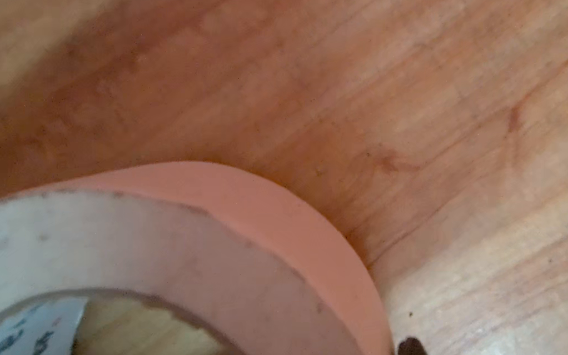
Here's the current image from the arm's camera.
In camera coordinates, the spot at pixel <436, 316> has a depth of 4.5in.
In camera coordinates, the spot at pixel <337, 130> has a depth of 4.4in.
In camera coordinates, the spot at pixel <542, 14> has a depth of 3.8in.
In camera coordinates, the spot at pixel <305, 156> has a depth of 4.5in.
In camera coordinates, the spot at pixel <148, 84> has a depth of 4.7in.
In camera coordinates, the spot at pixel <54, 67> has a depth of 4.9in.
